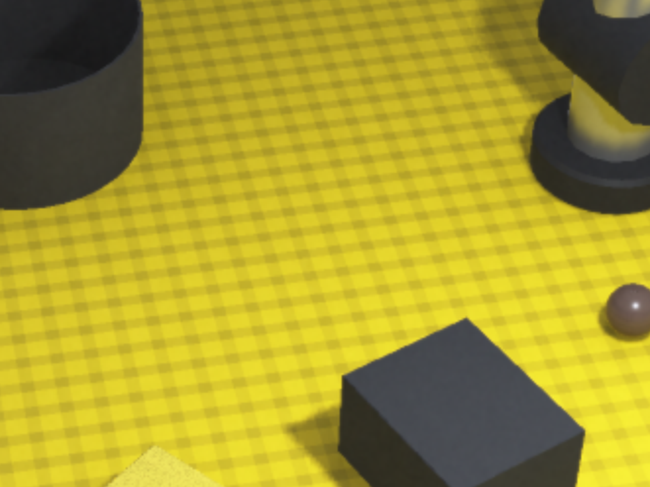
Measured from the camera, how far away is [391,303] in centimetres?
160.2

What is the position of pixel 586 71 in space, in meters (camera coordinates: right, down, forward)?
(0.195, -0.128, 1.623)

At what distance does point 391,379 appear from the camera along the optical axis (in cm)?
143.5

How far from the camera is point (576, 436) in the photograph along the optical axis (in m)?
1.406

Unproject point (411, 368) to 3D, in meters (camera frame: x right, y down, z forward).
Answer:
(0.058, 0.084, 1.444)

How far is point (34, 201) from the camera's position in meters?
1.663

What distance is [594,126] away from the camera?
1.662 meters

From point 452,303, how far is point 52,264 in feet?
0.999

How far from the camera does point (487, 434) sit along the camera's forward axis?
4.597ft

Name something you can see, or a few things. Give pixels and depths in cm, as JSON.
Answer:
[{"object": "box", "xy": [460, 442], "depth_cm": 139.5}, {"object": "ball", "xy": [633, 311], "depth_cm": 155.5}]

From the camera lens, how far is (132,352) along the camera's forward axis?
5.099 ft

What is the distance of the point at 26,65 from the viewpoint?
179.9cm
